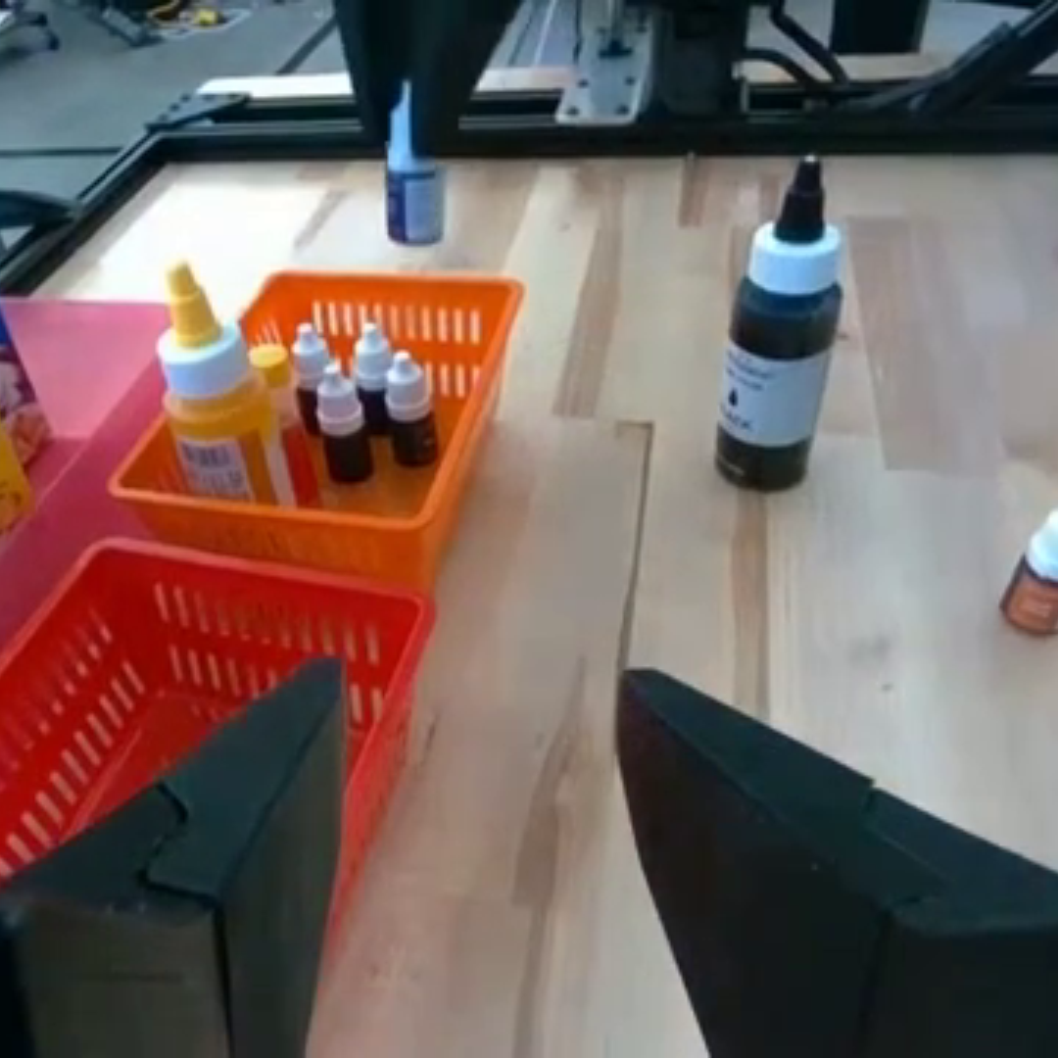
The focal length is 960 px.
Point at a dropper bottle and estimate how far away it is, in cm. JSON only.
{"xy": [1053, 565], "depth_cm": 28.3}
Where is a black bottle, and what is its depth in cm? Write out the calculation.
Pixel: (777, 339)
Edges: (756, 489), (812, 156)
Apparent size = sqrt((812 - 756)**2 + (489 - 156)**2) = 338 px
True size ~ 11.9 cm
Depth = focal length * true size / apparent size = 960 * 11.9 / 338 = 33.8 cm
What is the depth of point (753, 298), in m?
0.320
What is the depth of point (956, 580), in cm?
31.9
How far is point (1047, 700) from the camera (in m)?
0.281
